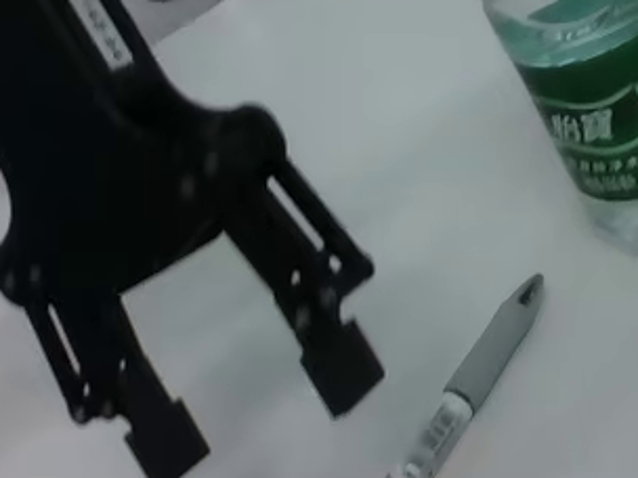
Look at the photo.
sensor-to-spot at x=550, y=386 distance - 0.387 metres.
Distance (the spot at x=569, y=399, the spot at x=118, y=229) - 0.147 metres.
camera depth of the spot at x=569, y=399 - 0.379 metres.
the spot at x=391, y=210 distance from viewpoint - 0.516 metres.
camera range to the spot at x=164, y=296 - 0.554 metres.
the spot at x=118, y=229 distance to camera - 0.317 metres.
